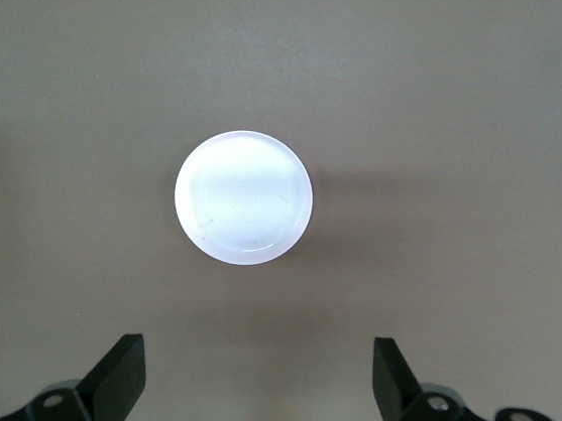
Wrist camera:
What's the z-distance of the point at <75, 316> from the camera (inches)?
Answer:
About 23.2 inches
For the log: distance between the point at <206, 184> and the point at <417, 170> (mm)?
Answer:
About 291 millimetres
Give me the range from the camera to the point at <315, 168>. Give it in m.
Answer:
About 0.535 metres
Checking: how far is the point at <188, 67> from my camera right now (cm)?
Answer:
About 50.6 centimetres
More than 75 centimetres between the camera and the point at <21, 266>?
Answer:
No
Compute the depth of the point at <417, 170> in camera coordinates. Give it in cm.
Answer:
About 53.4 centimetres
